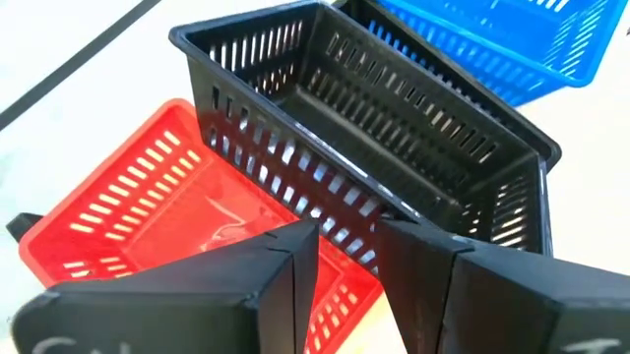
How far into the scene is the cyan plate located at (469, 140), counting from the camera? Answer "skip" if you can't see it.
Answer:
skip
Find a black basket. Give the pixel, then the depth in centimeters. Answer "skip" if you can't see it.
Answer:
(394, 139), 22.3 centimetres
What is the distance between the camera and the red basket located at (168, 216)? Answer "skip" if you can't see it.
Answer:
22.4 centimetres.
